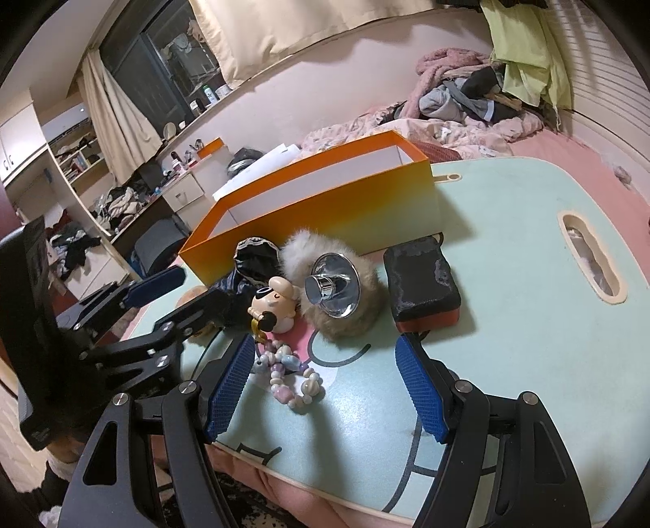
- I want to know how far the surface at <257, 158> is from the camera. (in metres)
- ~1.451 metres
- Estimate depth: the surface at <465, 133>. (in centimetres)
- ~47.3 centimetres
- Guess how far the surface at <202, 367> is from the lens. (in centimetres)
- ~19.0 centimetres
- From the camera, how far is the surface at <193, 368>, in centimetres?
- ~19.3 centimetres
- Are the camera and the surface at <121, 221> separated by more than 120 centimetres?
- Yes
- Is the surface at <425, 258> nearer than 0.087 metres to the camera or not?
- No
